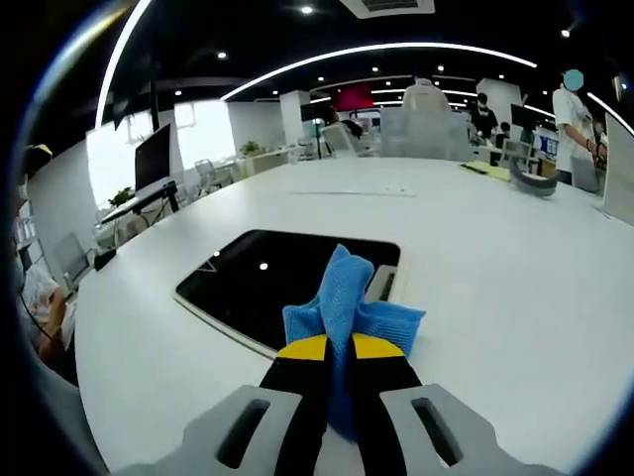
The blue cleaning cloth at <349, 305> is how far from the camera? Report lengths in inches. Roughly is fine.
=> Approx. 5 inches
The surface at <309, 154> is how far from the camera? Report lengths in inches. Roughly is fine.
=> Approx. 168 inches
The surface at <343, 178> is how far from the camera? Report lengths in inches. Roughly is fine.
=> Approx. 22 inches
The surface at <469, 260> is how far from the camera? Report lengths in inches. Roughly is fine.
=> Approx. 7 inches
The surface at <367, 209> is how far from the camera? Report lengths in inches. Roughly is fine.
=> Approx. 13 inches
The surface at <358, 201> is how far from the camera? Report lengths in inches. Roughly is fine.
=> Approx. 15 inches
